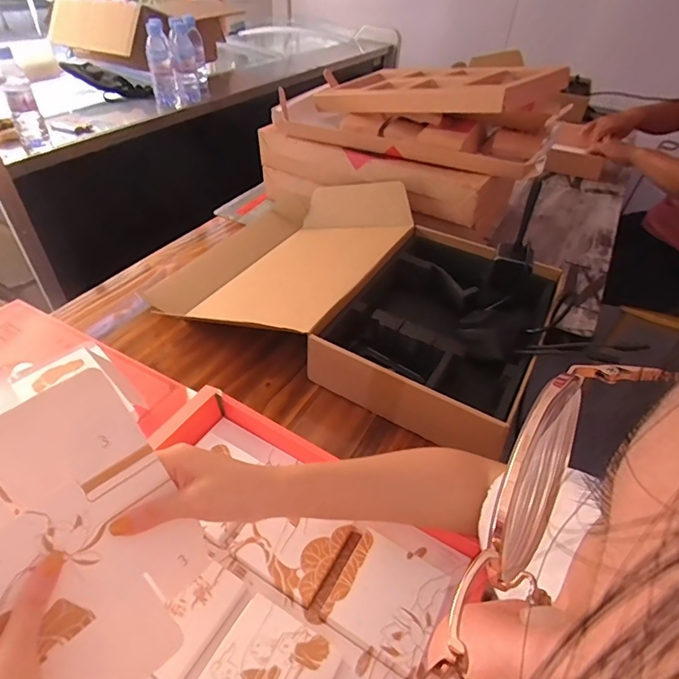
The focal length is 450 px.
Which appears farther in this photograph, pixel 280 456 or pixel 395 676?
pixel 280 456

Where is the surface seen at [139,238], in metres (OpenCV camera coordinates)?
(-0.881, -0.444, 1.970)

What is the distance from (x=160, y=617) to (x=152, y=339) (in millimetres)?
443

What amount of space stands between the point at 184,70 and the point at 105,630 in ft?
4.78

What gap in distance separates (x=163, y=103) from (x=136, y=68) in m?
0.22

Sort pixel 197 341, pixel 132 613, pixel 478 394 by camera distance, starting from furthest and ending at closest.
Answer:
pixel 197 341 > pixel 478 394 > pixel 132 613

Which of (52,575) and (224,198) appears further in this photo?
(224,198)

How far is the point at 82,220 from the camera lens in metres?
1.87

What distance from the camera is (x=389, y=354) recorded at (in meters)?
0.63

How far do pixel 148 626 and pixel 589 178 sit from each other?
1.38 metres

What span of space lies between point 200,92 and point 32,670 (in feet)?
4.92

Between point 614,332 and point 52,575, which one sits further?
point 614,332

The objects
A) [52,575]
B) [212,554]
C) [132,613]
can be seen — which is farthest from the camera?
[212,554]

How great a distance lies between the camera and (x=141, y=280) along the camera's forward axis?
80.4 centimetres

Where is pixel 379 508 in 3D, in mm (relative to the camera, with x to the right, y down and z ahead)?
(34, 146, 385)

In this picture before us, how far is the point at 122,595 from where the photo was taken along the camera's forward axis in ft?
1.03

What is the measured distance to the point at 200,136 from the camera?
5.953ft

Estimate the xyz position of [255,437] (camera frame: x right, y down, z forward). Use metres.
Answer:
(-0.095, 0.112, 0.512)

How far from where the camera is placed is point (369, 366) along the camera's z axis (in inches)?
21.25

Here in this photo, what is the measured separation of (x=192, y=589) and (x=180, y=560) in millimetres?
58

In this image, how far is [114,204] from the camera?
1890 millimetres

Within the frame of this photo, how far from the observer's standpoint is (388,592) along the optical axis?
38.5cm

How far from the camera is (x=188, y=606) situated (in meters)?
0.37
